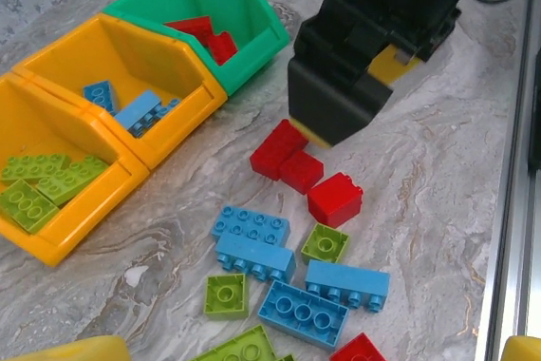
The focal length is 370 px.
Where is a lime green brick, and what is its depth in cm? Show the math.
Position in the image: (326, 245)
Edges: (306, 240), (342, 255)
Apparent span = √((342 - 306)² + (255 - 240)²) = 39 px
True span ≈ 3.4 cm
Distance from the camera = focal length · true span / apparent span = 370 · 3.4 / 39 = 32.3 cm
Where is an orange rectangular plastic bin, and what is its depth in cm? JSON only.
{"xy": [139, 60], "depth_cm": 43.8}
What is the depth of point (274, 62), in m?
0.48
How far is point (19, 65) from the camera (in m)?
0.38
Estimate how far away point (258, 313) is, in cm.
28.4
